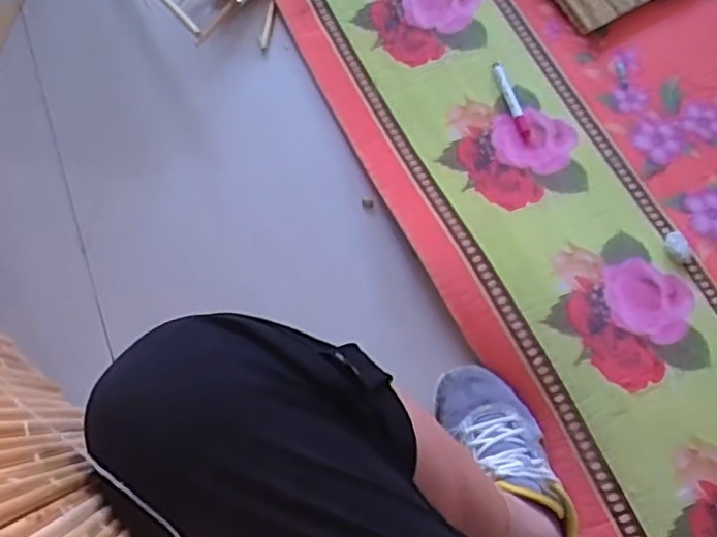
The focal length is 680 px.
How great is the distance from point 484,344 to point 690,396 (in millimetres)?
206

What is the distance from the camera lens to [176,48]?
2.870 ft

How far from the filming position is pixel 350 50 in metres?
0.859

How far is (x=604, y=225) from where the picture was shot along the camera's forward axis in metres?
0.757

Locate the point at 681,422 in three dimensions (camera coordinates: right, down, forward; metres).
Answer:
(0.317, 0.152, 0.670)

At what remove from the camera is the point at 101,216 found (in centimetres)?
80.9

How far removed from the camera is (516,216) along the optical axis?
0.742 m

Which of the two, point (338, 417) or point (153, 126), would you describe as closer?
point (338, 417)

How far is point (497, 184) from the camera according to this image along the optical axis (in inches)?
30.44

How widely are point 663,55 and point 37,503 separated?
83.5 cm

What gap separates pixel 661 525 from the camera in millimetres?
636

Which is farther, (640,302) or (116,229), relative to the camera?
(116,229)

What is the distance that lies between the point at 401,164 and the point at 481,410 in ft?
0.975

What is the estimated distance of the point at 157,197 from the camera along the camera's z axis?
0.811 m

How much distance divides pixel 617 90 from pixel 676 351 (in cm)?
33.4

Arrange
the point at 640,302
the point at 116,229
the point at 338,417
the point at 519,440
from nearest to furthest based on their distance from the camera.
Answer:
the point at 338,417
the point at 519,440
the point at 640,302
the point at 116,229

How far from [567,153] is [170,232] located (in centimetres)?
47.2

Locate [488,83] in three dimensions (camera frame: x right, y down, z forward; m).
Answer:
(0.159, -0.228, 0.838)

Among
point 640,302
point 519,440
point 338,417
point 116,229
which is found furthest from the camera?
point 116,229

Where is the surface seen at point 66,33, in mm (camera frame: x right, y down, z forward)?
(-383, -308, 894)

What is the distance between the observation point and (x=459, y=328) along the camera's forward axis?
72.4cm

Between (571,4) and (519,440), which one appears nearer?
(519,440)

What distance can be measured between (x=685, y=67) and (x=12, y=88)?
0.834m
